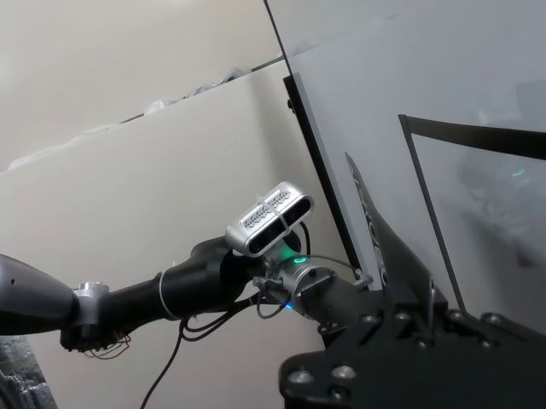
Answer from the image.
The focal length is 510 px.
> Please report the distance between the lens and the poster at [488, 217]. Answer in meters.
0.364 meters
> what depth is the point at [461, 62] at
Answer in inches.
12.2 inches
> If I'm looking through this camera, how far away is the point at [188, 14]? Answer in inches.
47.8 inches
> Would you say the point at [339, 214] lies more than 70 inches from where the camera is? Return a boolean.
false
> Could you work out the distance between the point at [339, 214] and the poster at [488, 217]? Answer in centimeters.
60.6 centimeters
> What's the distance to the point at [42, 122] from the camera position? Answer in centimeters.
121.5 centimeters
